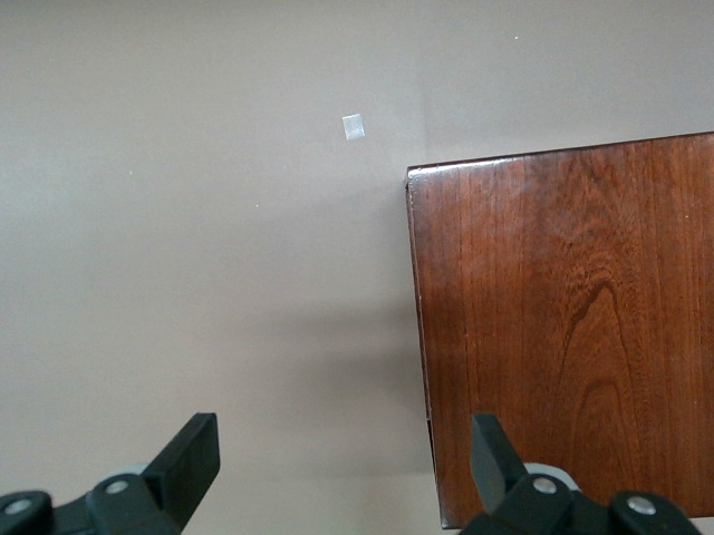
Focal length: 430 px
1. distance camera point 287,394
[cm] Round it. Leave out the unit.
63
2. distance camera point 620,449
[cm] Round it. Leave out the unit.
39
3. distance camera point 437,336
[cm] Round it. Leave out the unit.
38
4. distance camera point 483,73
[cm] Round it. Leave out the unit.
54
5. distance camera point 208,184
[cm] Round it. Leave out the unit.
59
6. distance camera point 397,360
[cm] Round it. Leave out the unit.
61
